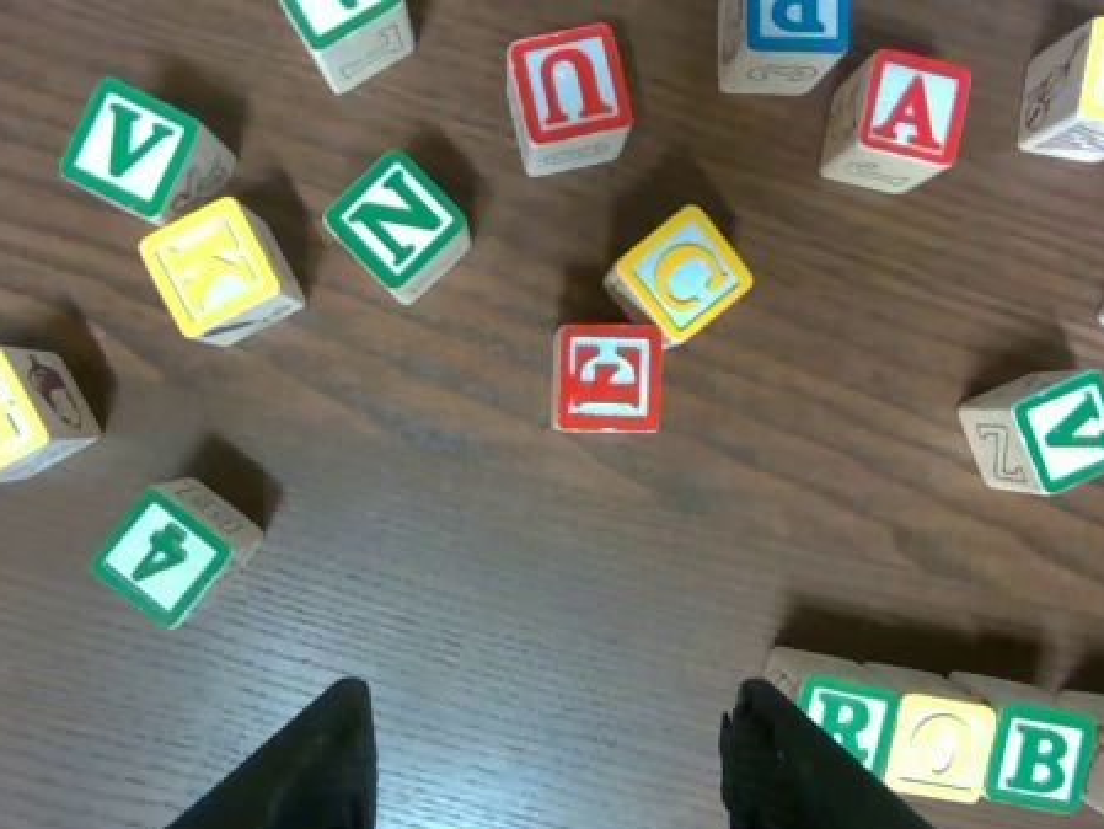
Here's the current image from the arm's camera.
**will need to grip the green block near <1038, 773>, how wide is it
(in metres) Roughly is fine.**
~0.03 m

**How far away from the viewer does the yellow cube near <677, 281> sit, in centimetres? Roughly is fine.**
~23 cm

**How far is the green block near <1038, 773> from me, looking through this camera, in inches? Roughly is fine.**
~9 in

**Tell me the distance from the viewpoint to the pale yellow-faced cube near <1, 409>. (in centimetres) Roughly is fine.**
~22 cm

